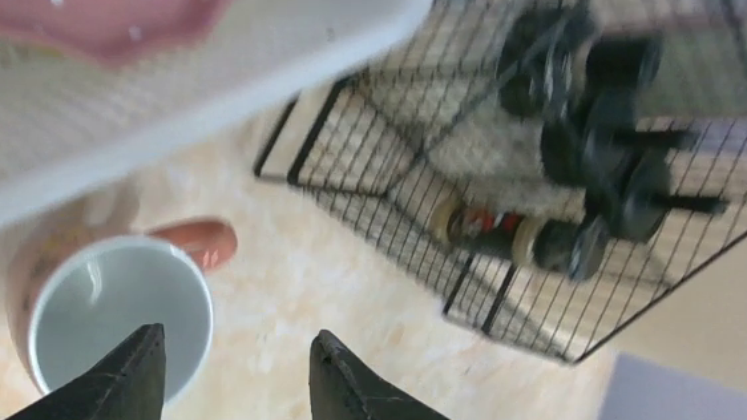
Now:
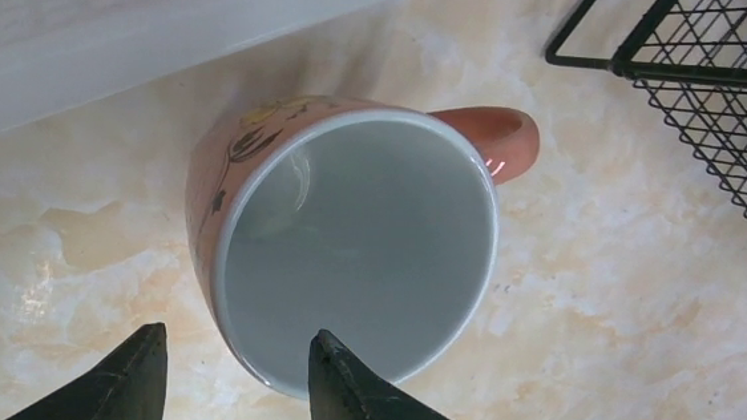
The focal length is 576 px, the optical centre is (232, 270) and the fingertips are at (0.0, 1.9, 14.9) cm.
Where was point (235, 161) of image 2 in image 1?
[34, 276]
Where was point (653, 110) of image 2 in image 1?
[322, 204]
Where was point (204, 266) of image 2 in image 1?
[21, 348]
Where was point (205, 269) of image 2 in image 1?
[23, 349]
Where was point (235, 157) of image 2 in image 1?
[34, 273]
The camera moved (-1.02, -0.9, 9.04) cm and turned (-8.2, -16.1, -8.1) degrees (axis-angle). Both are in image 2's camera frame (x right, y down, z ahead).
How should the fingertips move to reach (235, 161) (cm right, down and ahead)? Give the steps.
Same point in image 1: (34, 276)
Lens distortion: small
Without the rotation = (34, 276) rotated by (8.2, 16.1, 8.1) degrees = (208, 179)
Parallax in x = 208 - 235 = -27 px
Pixels from centre = 208 - 232 = -24 px
Depth = (focal length * move right - pixels from centre * move ahead) / parallax = (576 * (-1.02) - (-24) * 9.04) / (-27) = (-587.52 - (-216.96)) / (-27) = -370.56 / (-27) = 13.7 cm
Right of the camera = (x - centre x) * depth / focal length = (235 - 232) * 13.7 / 576 = 0.1 cm
Down from the camera = (y - centre y) * depth / focal length = (161 - 270) * 13.7 / 576 = -2.6 cm
From the fingertips = (right, down, depth) - fingertips = (0.1, -2.6, 13.7) - (0.0, 1.9, 14.9) = (0.1, -4.5, -1.2) cm
Between the fingers? no
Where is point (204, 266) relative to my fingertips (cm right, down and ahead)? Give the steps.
Same point in image 1: (21, 348)
Lens distortion: small, but the shift is too small to rely on once the turn is undone
Depth by eye: about 14.5 cm
Right of the camera = (x - centre x) * depth / focal length = (204 - 232) * 14.5 / 576 = -0.7 cm
Down from the camera = (y - centre y) * depth / focal length = (266 - 270) * 14.5 / 576 = -0.1 cm
From the fingertips = (right, down, depth) - fingertips = (-0.7, -0.1, 14.5) - (0.0, 1.9, 14.9) = (-0.7, -2.0, -0.4) cm
Between the fingers? maybe
